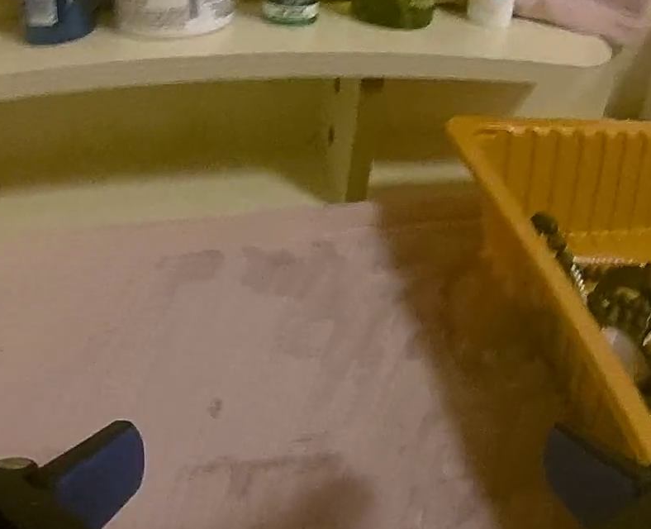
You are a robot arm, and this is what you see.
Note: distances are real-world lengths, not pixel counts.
Measured point to point, point 534,338 and point 514,8 are 20.7 centimetres apart.
The distance between the lens and point 514,8 is 34.2 centimetres.
Going straight from point 282,382 to point 196,369 covers 3.5 centimetres.
In the real scene, point 485,298 and point 292,515 are separated by 14.2 centimetres, point to point.
